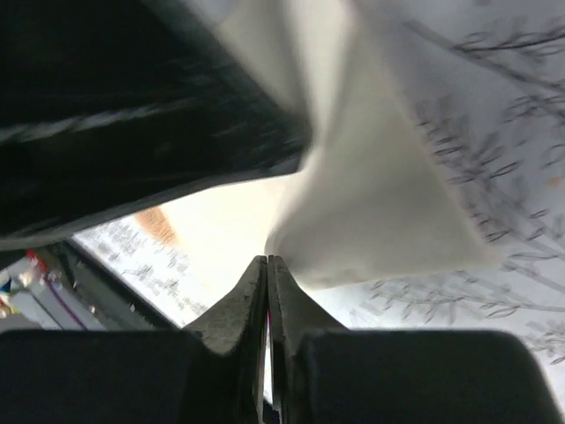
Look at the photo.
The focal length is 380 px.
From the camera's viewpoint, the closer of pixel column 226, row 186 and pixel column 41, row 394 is pixel column 41, row 394.
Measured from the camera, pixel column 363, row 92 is 0.097 m away.
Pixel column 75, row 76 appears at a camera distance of 0.072 m.
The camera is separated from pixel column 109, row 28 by 0.070 m.
